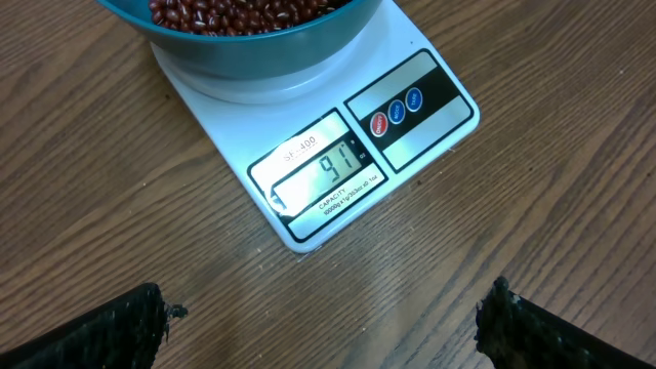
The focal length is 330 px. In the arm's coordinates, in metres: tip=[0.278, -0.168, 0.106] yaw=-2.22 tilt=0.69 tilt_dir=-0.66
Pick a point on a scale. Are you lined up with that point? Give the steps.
Scale: pixel (431, 117)
Where the gripper would land if it went straight down: (325, 283)
Gap right in the picture ≈ 0.066 m
Gap up in the picture ≈ 0.104 m
Picture right, in the arm's axes = (cos(yaw), sin(yaw)) = (cos(-2.22), sin(-2.22)) = (-0.605, -0.797)
Picture up, in the arm's axes = (-sin(yaw), cos(yaw)) = (0.797, -0.605)
Move = gap right * picture right + gap up * picture up = 0.066 * (-0.605, -0.797) + 0.104 * (0.797, -0.605) = (0.043, -0.116) m
Goal = tip + move = (0.278, -0.168) + (0.043, -0.116) = (0.321, -0.284) m
Distance to move = sqrt(0.043^2 + (-0.116)^2) = 0.124 m
Lined up (within 0.02 m)? 0.124 >= 0.02, so no
